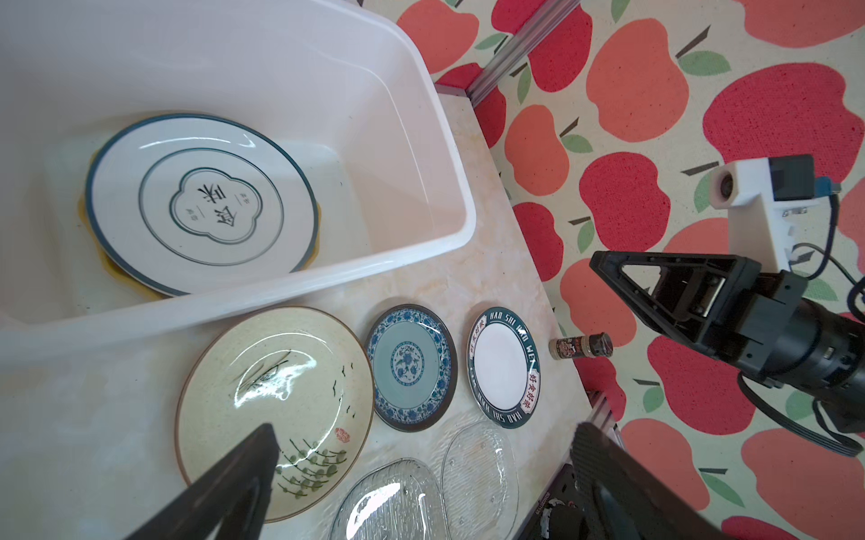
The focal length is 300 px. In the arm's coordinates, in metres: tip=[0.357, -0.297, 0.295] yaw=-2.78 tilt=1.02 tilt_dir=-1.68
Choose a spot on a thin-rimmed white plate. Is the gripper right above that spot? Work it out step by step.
Thin-rimmed white plate: pixel (202, 210)
Spot straight below the gripper: (262, 412)
Gap right in the image ≈ -0.089 m
Gap up in the image ≈ 0.169 m
Image right, in the arm's axes = (cos(yaw), sin(yaw)) = (cos(-2.78), sin(-2.78)) = (-0.935, -0.354)
Image up, in the arm's axes = (-sin(yaw), cos(yaw)) = (0.354, -0.935)
Move = gap right × image right + gap up × image up = -0.089 × (-0.935, -0.354) + 0.169 × (0.354, -0.935) = (0.143, -0.127) m
Goal = tip + move = (0.357, -0.297) + (0.143, -0.127) = (0.500, -0.424) m
Length of the move = √(0.143² + (-0.127)²) = 0.191 m
Lined up (within 0.02 m)? 0.191 ≥ 0.02, so no
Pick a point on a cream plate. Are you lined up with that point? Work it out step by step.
Cream plate: pixel (284, 372)
Spot straight below the gripper: (262, 412)
Gap right in the image ≈ 0.013 m
Gap up in the image ≈ 0.036 m
Image right, in the arm's axes = (cos(yaw), sin(yaw)) = (cos(-2.78), sin(-2.78)) = (-0.935, -0.354)
Image up, in the arm's axes = (-sin(yaw), cos(yaw)) = (0.354, -0.935)
Move = gap right × image right + gap up × image up = 0.013 × (-0.935, -0.354) + 0.036 × (0.354, -0.935) = (0.001, -0.038) m
Goal = tip + move = (0.357, -0.297) + (0.001, -0.038) = (0.358, -0.335) m
Length of the move = √(0.001² + (-0.038)²) = 0.038 m
Lined up (within 0.02 m)? 0.038 ≥ 0.02, so no
